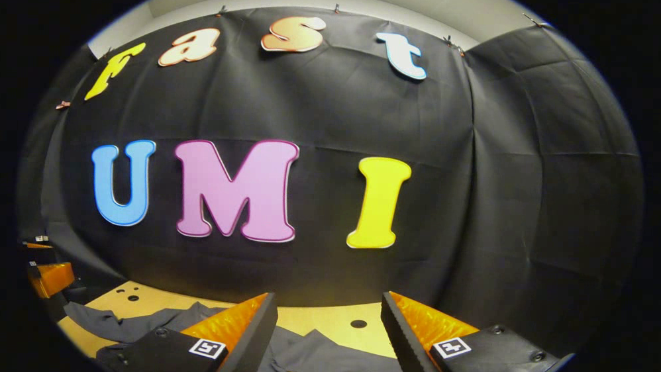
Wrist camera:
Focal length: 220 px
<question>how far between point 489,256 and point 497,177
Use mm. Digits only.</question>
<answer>323</answer>
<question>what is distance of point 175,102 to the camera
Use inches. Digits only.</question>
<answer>19.6</answer>
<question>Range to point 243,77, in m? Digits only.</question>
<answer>0.535</answer>
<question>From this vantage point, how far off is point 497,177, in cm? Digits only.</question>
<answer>60.6</answer>
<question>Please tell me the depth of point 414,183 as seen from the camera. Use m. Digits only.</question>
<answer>0.674</answer>
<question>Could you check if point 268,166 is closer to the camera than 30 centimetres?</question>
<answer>No</answer>
